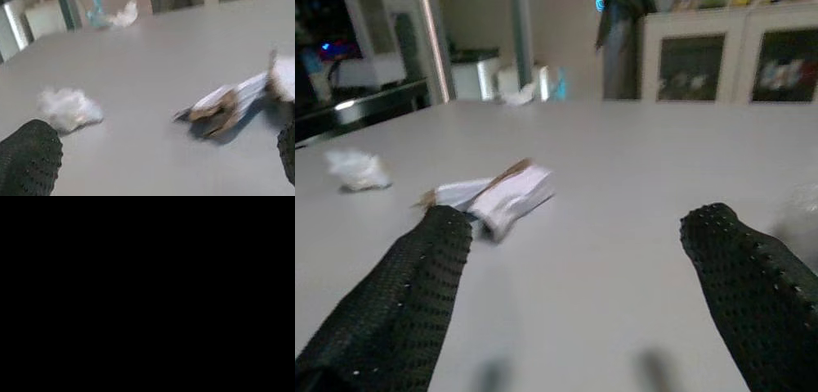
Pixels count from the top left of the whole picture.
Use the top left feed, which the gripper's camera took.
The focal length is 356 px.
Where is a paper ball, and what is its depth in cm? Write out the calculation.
Position in the image: (69, 107)
Edge pixels: (40, 110), (101, 110)
Apparent span = 101 − 40 = 61 px
Real span ≈ 6.3 cm
Distance from the camera = focal length × real span ÷ apparent span = 356 × 6.3 ÷ 61 = 36.8 cm
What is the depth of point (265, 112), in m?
0.319
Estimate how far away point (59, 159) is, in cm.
10.1
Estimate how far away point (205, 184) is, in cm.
25.3
